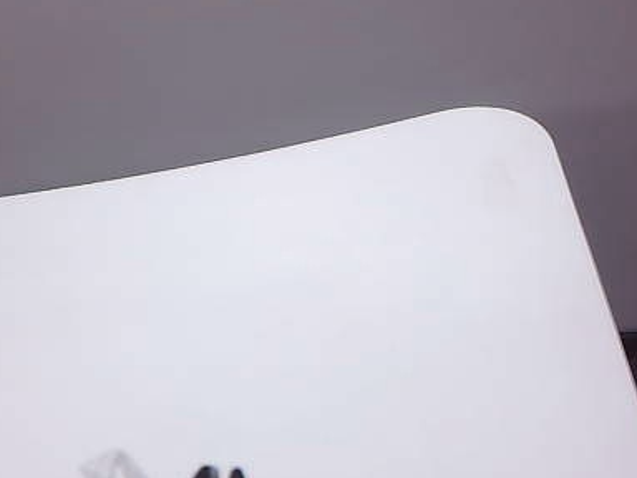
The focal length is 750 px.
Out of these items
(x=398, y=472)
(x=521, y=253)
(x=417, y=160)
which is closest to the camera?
(x=398, y=472)

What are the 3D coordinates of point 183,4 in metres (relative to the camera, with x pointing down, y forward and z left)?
(-0.234, 0.737, 0.135)

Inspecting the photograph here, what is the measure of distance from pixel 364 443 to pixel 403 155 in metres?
0.197

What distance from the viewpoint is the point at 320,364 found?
360 mm

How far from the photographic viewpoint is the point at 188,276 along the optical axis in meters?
0.419

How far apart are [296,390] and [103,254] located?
0.162 m

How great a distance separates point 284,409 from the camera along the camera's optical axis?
1.133 feet

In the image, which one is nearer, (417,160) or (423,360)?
(423,360)

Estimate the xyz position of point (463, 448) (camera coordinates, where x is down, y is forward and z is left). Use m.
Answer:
(0.085, 0.316, -0.059)

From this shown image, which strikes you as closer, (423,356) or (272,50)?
(423,356)

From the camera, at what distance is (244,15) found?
0.745 metres

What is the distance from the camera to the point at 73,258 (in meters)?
0.448

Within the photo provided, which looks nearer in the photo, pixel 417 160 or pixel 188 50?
pixel 417 160

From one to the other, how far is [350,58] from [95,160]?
0.332 meters

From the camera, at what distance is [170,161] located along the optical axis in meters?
0.886

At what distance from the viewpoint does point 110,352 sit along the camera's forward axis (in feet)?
1.273

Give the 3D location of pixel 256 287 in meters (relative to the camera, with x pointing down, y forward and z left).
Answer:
(0.026, 0.404, 0.033)

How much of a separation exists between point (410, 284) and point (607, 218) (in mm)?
643

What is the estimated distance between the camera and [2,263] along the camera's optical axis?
45.8 cm

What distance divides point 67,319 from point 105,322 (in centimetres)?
2.4

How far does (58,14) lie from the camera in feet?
2.446

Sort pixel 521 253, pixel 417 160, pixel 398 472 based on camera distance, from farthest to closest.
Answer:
1. pixel 417 160
2. pixel 521 253
3. pixel 398 472

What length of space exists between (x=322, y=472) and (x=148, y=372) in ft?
0.348
